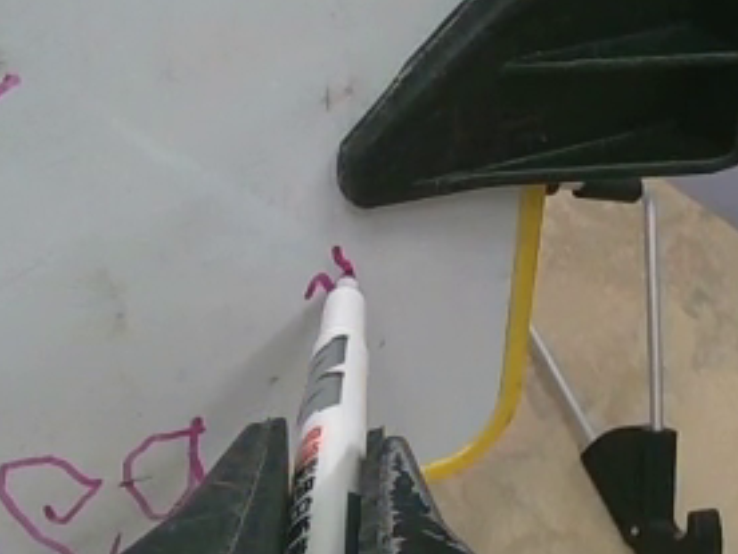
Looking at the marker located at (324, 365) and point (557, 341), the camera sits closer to the marker located at (324, 365).
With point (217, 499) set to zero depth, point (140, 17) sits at 59 mm.
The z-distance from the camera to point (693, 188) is 621 mm.
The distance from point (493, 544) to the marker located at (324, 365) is 232 mm.
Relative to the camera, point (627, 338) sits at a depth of 481 mm.
